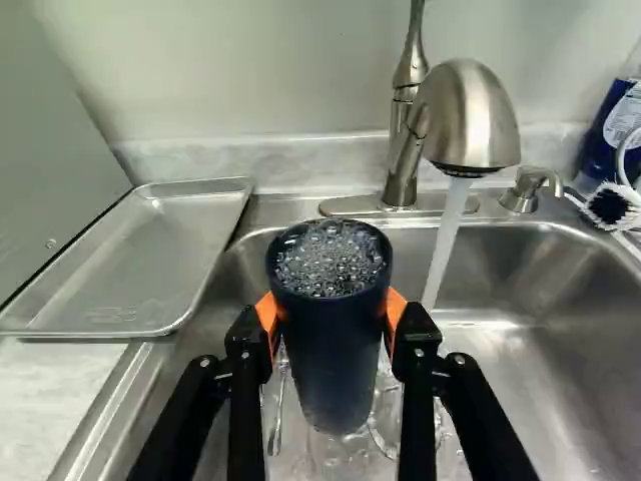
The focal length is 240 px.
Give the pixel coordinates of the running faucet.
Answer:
(471,111)

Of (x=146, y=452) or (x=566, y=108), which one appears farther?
(x=566, y=108)

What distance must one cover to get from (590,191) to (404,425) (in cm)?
52.5

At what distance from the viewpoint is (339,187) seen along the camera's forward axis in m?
0.457

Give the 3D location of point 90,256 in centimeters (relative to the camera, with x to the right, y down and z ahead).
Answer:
(-35.7, 0.8, 35.2)

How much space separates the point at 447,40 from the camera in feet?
1.097

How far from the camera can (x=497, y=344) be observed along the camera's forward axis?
0.420m

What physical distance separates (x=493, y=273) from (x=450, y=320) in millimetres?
118

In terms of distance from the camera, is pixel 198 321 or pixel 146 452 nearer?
pixel 146 452

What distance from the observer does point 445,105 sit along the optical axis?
13.9 centimetres

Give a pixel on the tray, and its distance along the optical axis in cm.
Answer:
(131,261), 34.6 cm

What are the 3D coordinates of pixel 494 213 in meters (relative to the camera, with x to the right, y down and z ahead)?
(0.258, -0.058, 0.374)

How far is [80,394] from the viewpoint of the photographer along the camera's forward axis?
8.39 inches

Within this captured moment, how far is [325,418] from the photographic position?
0.526 feet

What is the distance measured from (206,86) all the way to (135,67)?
10.9 centimetres

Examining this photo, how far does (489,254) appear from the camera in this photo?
38.6 centimetres

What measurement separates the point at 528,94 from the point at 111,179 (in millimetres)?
699

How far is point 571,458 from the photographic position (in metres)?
0.287

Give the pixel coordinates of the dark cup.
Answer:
[333,346]

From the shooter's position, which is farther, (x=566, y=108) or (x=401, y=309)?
(x=566, y=108)
